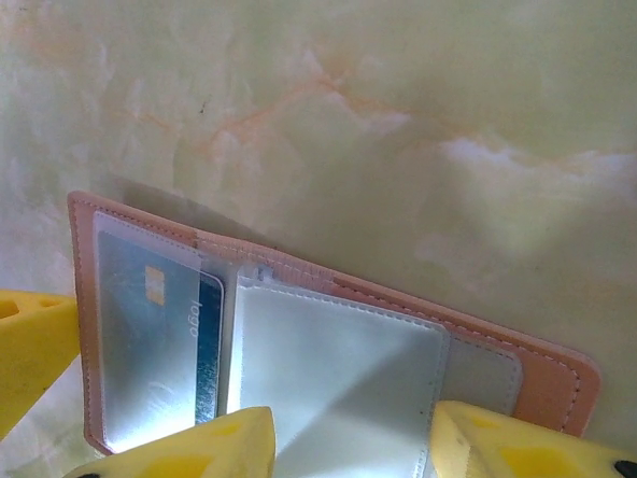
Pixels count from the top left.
Relative to the teal credit card located at (158, 306), the gripper is on the right.
Which way the card holder located at (503, 370) moves to reach the teal credit card located at (158, 306), left or right in the image: left.
toward the card holder located at (503, 370), the camera-relative depth direction for the teal credit card located at (158, 306): closer
